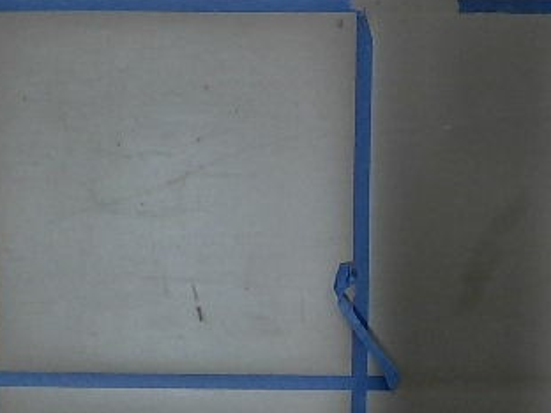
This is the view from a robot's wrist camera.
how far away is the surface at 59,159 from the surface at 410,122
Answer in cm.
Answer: About 21.8 cm
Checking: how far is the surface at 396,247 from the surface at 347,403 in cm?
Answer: About 10.7 cm
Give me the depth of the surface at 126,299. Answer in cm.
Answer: About 53.0 cm
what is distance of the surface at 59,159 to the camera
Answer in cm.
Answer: About 51.5 cm
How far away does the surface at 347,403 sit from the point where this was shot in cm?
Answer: About 53.2 cm
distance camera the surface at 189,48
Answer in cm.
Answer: About 49.4 cm
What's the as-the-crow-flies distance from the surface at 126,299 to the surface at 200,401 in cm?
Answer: About 8.2 cm
